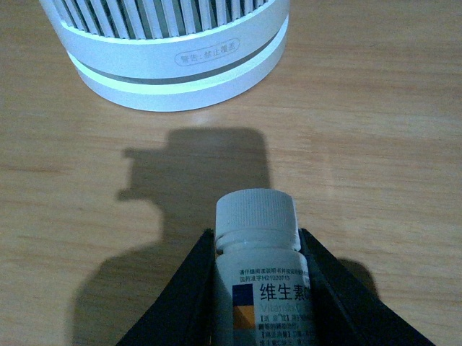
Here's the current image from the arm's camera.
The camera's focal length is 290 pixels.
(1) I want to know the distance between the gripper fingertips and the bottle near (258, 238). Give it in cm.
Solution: 1.8
